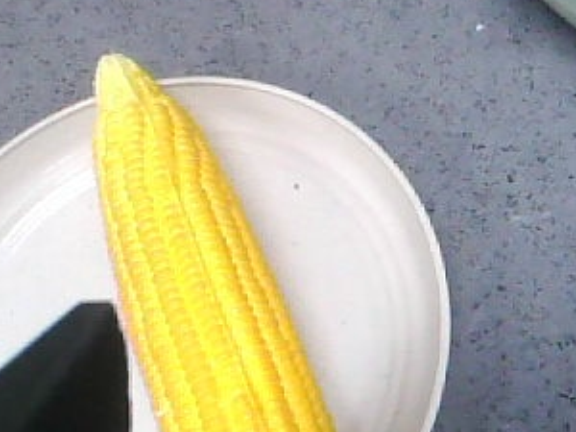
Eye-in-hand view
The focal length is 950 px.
- Where along the depth axis is point (550, 24), counting from the camera?
- 15.3 inches, roughly.
- Work out which of point (296, 43) and point (302, 369) is closer to the camera.
- Point (302, 369) is closest.
- Depth reading at point (169, 288)?
- That's 12.2 inches.
- need distance point (169, 288) to point (89, 208)
- Roughly 3.2 inches.
- Checking: how far is point (89, 208) from my camera right now?
- Its depth is about 14.8 inches.
- From where this photo was taken, how far away is point (12, 317)?
- Depth: 14.2 inches.
- how far point (296, 43) from point (12, 317)
- roughly 6.2 inches
- Depth to point (344, 379), please.
- It's 13.2 inches away.
